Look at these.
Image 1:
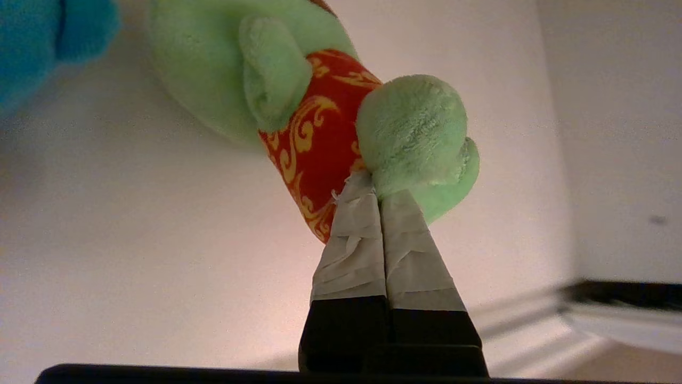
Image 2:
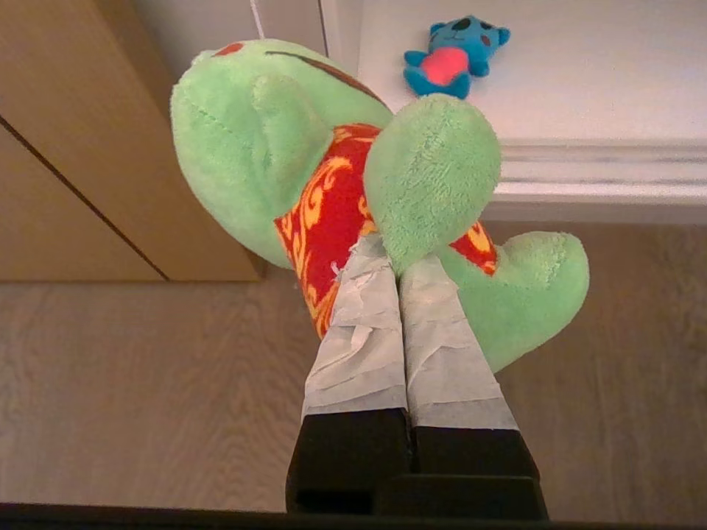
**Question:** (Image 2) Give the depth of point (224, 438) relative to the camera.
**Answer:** About 712 millimetres

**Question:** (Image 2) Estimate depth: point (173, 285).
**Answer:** About 830 millimetres

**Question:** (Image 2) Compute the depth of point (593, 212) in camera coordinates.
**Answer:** About 802 millimetres

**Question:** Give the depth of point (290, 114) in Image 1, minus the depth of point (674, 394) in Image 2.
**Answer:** -513 millimetres

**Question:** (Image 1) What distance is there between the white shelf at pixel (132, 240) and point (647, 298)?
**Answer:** About 540 millimetres

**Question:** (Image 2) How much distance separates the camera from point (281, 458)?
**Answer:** About 693 millimetres

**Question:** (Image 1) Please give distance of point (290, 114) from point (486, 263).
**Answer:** About 310 millimetres

